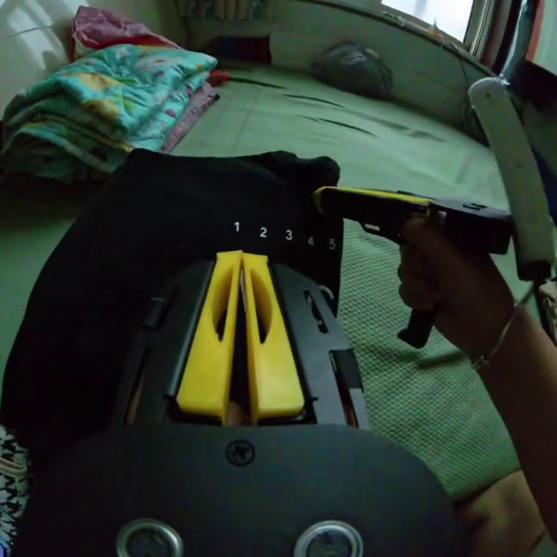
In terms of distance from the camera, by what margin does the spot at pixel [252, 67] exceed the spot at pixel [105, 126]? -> about 65.6 centimetres
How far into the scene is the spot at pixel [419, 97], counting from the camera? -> about 103.2 centimetres
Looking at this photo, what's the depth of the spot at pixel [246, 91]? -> about 74.0 centimetres
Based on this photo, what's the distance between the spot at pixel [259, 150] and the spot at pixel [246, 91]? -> about 46.9 centimetres
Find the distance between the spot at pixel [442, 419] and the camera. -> about 26.5 centimetres
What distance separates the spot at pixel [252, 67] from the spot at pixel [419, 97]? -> about 94.6 centimetres
